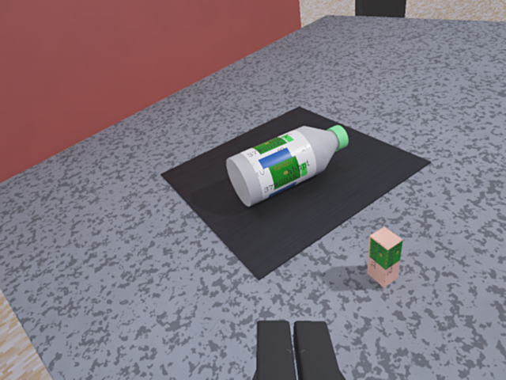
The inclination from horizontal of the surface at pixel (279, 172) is 70 deg.
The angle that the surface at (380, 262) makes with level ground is 90 deg.
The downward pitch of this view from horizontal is 38 deg.
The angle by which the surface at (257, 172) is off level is 49 deg.
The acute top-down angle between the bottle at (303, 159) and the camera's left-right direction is 28 deg.
